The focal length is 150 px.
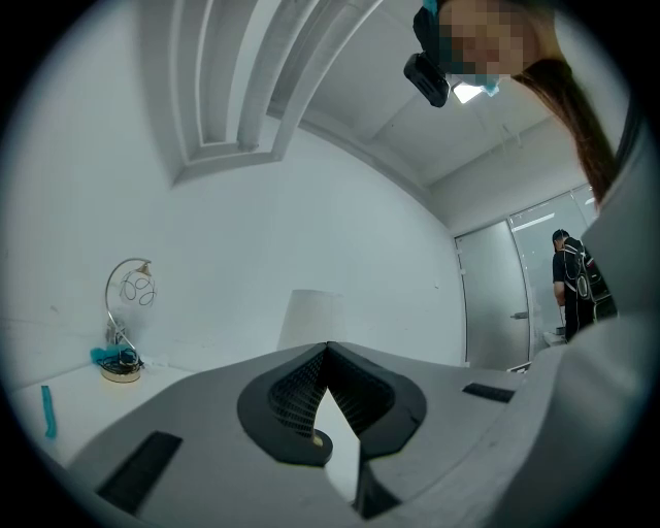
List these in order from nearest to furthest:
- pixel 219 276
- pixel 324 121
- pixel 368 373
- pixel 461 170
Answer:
pixel 368 373
pixel 219 276
pixel 324 121
pixel 461 170

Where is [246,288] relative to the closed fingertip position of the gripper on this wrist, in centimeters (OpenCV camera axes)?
(-39.9, 5.9, 55.8)

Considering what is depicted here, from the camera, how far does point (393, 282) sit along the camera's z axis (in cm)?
117.0

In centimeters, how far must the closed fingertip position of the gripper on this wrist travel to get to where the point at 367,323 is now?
92.8

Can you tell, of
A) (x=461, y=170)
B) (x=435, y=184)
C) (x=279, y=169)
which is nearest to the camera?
(x=279, y=169)

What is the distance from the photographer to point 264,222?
787 millimetres

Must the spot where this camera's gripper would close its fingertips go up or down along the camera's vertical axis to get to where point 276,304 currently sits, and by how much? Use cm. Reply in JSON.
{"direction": "down", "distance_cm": 14.3}

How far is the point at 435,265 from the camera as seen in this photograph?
1638mm

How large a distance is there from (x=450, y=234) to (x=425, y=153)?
1.503m

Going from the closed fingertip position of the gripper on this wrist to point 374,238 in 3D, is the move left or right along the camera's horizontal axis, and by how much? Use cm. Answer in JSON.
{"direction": "right", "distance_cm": 33.4}

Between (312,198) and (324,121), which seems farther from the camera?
(324,121)

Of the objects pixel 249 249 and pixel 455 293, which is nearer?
pixel 249 249

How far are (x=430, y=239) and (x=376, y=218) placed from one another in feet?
3.200

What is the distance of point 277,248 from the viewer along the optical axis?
79.1 centimetres

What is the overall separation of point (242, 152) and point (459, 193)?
129.72 inches

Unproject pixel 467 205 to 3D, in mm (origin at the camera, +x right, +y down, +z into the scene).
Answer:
(2351, -1010, 2083)

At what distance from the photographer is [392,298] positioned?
1120 millimetres

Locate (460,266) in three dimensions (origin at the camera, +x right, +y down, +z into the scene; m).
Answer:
(2.127, 0.039, 2.135)

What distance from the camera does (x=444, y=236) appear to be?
207.2cm

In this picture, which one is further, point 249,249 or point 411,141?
point 411,141

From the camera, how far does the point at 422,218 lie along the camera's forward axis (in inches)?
70.07

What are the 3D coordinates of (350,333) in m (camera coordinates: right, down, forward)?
(0.112, 0.411, 0.871)

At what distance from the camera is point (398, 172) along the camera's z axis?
215.3 cm

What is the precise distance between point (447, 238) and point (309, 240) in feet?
7.564

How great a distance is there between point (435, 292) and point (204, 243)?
1.986 meters

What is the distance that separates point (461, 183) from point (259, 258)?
3479 mm

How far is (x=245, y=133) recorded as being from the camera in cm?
72.0
